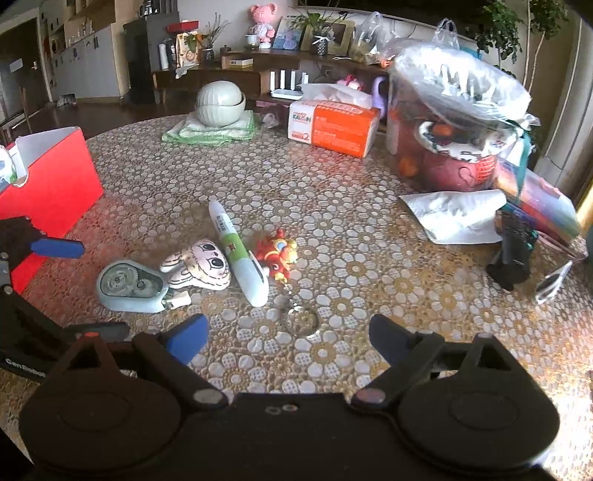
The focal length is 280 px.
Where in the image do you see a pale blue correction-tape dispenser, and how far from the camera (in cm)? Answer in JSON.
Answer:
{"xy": [130, 286], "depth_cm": 21.1}

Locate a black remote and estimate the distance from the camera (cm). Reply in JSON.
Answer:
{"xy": [513, 255], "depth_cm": 23.3}

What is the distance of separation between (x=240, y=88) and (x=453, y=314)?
6.265 feet

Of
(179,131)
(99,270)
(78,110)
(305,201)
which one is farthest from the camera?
(78,110)

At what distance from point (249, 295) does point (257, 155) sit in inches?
10.14

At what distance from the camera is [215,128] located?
443mm

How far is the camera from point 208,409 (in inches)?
2.03

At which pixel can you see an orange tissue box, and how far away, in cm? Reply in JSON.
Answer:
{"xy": [334, 126], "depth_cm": 37.9}

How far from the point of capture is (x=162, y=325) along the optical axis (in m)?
0.20

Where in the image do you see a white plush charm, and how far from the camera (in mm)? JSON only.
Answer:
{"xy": [200, 265], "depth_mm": 214}

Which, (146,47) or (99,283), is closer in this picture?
(99,283)

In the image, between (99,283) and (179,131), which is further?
(179,131)

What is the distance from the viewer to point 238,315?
21.6cm

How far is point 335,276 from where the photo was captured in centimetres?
24.8

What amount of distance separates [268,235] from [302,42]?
1823 millimetres

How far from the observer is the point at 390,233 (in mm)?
292

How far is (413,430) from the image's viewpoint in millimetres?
42

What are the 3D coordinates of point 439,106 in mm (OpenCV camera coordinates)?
(187, -185, 277)

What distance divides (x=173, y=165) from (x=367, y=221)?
290mm

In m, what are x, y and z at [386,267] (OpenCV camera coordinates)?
(0.092, 0.014, 0.258)

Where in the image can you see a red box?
(52, 189)

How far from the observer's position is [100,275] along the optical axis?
8.38 inches

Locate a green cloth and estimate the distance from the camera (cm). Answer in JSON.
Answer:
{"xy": [211, 134], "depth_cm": 42.6}
